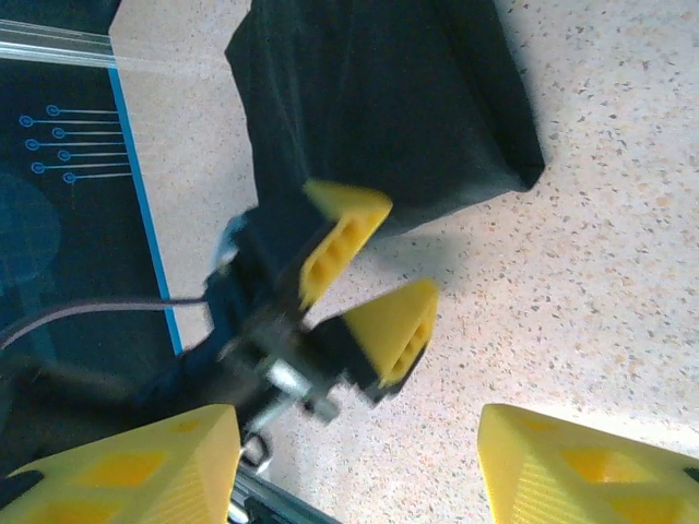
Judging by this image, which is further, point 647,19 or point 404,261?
point 404,261

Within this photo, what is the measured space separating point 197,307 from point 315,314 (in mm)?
295

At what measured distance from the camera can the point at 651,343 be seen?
204mm

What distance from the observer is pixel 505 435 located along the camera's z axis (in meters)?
0.078

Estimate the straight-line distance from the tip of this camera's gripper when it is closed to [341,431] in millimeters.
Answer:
344

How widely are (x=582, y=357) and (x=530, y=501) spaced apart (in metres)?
0.188

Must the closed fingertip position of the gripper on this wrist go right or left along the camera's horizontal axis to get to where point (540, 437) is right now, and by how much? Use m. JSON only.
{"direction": "right", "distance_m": 0.031}

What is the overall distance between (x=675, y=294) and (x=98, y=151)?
32.19 inches

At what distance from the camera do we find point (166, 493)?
60 millimetres

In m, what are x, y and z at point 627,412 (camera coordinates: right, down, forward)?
(0.142, 0.075, 0.218)

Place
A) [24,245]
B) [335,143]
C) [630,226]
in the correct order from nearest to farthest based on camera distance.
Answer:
1. [630,226]
2. [335,143]
3. [24,245]

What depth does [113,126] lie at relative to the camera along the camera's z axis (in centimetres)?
74.5

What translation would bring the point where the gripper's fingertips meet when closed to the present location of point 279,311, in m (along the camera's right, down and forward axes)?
(-0.031, -0.016, 0.081)

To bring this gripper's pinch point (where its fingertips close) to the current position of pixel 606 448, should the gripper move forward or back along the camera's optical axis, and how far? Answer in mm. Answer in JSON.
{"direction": "back", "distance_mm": 24}

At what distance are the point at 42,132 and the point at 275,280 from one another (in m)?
0.725

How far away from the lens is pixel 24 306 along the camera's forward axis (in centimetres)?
64.9

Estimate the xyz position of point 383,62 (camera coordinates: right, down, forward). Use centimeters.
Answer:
(2.0, -12.6, 26.2)

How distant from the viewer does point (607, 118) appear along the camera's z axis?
0.654ft

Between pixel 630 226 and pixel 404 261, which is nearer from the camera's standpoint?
pixel 630 226

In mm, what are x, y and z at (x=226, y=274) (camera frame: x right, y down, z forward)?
(-58, 4, 201)

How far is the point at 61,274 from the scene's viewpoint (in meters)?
0.683

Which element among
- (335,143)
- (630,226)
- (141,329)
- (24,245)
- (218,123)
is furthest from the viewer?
(141,329)

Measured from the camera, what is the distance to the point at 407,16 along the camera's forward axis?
242mm

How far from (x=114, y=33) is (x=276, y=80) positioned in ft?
1.617

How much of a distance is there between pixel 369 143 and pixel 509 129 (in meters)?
0.091

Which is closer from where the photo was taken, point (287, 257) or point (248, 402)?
point (287, 257)

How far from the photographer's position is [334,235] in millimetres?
182
